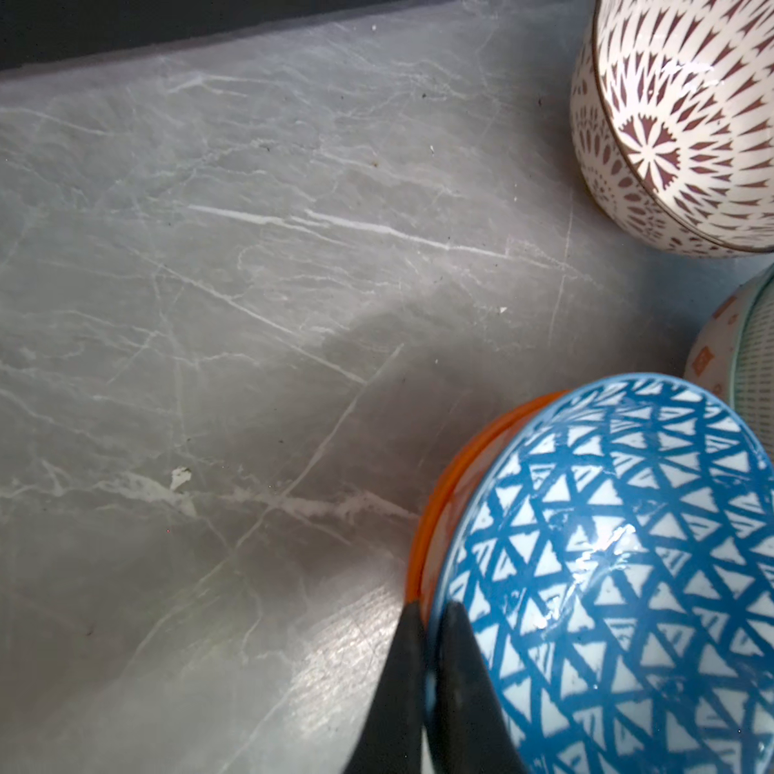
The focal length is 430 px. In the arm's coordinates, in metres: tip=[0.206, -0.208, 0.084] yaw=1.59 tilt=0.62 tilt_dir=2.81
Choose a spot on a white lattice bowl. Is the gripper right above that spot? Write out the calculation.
White lattice bowl: at (714, 89)
Where the gripper would land: (430, 629)
Error right in the image ≈ 0.141 m
Error up in the image ≈ 0.179 m
Image right, in the arm's axes = (cos(yaw), sin(yaw)) = (cos(1.59), sin(1.59)) = (-0.019, 1.000)
Image up, in the arm's axes = (-sin(yaw), cos(yaw)) = (-1.000, -0.019)
Move = error right · image right + error up · image up = 0.141 · (-0.019, 1.000) + 0.179 · (-1.000, -0.019) = (-0.182, 0.138) m
New position = tip + move = (0.206, -0.208) + (-0.182, 0.138) = (0.024, -0.070) m
Length of the move = √((-0.182)² + 0.138²) = 0.228 m
Lined up (within 0.02 m)? 0.228 ≥ 0.02, so no
